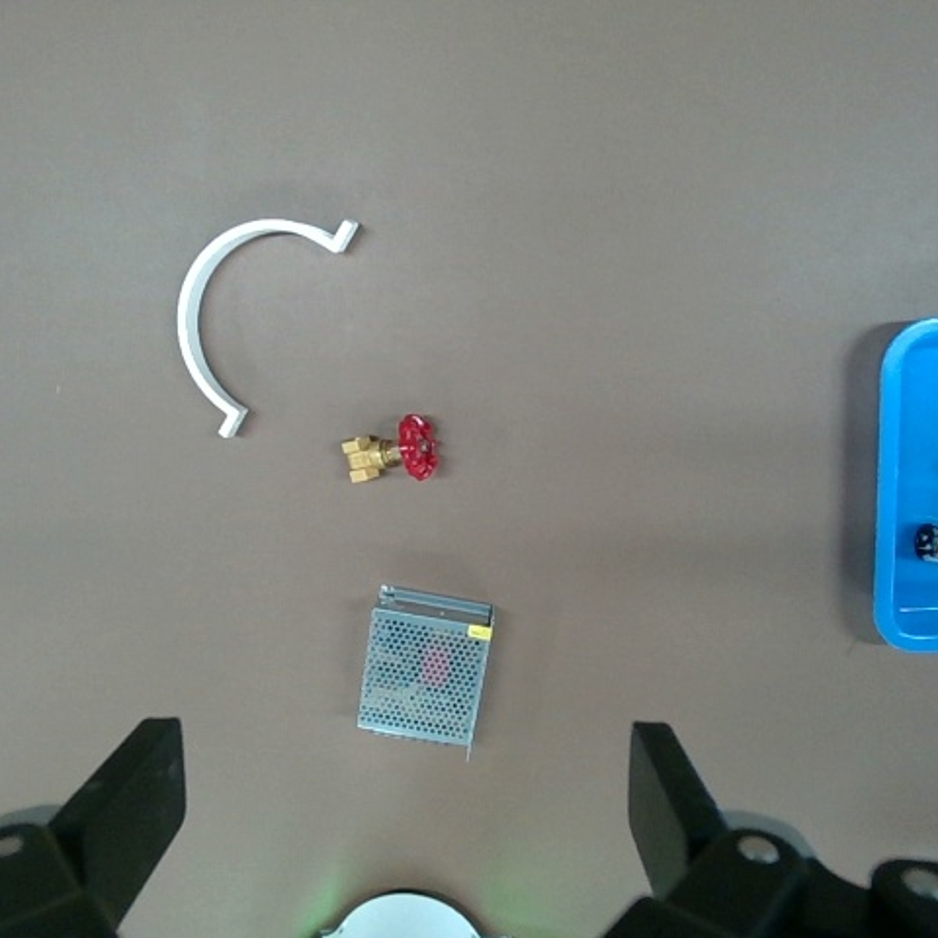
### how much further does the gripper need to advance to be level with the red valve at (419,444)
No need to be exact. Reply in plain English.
The gripper's remaining advance to be level with the red valve at (419,444) is 0.43 m.

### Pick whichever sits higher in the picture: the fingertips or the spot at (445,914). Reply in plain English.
In the picture, the fingertips appear higher than the spot at (445,914).

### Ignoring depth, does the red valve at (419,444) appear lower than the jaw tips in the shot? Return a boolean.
False.

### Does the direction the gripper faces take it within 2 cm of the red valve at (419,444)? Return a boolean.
False

